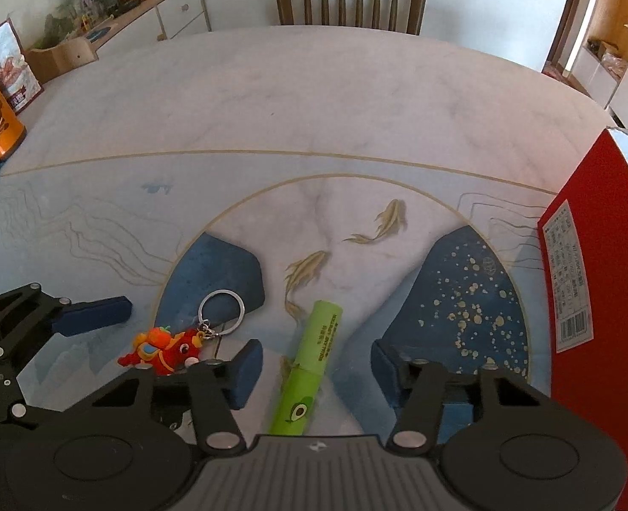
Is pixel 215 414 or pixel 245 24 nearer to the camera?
pixel 215 414

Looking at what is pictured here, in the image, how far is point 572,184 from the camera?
0.160 metres

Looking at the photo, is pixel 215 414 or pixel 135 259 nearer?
pixel 215 414

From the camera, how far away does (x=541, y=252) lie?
0.658 ft

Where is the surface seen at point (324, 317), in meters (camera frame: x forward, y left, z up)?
(0.173, -0.006, -0.034)

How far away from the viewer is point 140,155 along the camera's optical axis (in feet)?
0.894

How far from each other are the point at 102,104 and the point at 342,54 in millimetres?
337

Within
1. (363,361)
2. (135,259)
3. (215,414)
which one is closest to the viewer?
(215,414)

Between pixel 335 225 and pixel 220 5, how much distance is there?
1.159 metres

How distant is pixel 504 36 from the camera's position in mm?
795

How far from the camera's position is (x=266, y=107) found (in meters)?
0.290

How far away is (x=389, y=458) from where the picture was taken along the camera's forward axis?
0.160 feet

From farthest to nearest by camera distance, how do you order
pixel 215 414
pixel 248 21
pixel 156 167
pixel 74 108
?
pixel 248 21
pixel 74 108
pixel 156 167
pixel 215 414

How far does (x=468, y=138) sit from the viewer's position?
0.854ft

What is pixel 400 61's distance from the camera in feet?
1.094

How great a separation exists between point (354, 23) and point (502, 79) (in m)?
0.733

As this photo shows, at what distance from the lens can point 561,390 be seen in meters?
0.141

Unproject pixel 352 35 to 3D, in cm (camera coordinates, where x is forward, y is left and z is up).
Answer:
(37.2, -5.3, 31.2)

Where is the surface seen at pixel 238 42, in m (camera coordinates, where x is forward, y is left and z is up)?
(0.382, 0.111, 0.314)

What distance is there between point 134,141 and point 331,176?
0.218 metres

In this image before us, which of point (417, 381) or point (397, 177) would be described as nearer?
point (417, 381)

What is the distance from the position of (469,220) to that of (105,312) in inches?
10.24

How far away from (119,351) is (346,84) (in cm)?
32.4
